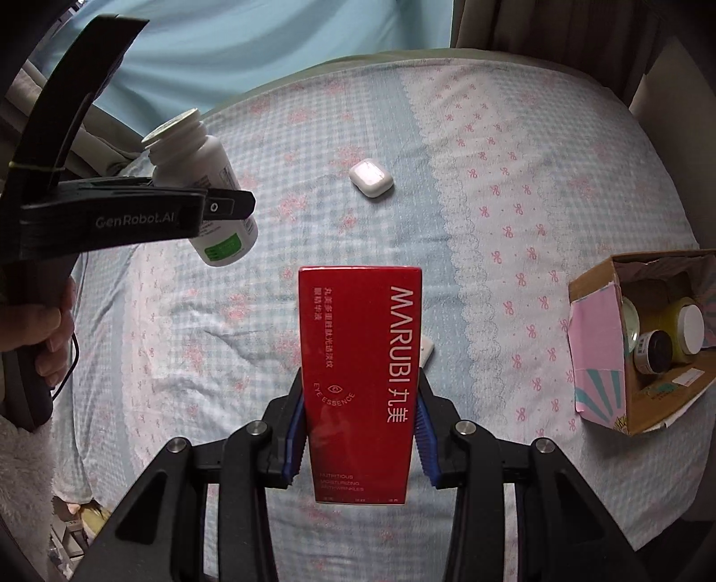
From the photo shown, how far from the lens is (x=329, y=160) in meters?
0.363

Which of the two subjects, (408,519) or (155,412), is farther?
(155,412)

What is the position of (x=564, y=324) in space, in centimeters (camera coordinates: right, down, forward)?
(24.4, 2.1, 25.8)

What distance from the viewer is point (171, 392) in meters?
0.343

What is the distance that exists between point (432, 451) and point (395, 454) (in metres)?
0.028

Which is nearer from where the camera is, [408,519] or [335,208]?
[408,519]

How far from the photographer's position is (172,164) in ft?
0.362

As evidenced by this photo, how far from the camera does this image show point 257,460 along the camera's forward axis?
0.064m

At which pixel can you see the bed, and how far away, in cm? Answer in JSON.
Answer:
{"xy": [514, 147], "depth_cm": 30.7}

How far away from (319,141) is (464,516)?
0.460 m

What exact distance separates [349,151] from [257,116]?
25.4 centimetres

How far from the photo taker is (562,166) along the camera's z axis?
285mm

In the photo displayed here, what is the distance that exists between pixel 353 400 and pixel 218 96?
3.347ft

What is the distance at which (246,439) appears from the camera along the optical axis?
0.223 ft

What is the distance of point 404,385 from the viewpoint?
8.9 centimetres

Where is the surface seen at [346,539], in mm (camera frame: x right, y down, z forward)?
(-15, 288, 250)

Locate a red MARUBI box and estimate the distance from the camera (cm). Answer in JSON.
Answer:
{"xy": [360, 380], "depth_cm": 9.0}

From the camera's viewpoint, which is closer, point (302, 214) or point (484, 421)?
point (484, 421)

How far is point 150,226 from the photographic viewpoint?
0.255 feet
